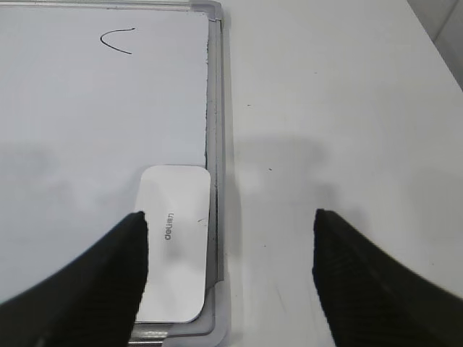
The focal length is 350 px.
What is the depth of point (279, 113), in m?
0.43
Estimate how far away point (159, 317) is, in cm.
25.3
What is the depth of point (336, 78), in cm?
47.3
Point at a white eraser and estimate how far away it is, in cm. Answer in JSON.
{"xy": [178, 238], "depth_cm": 28.5}
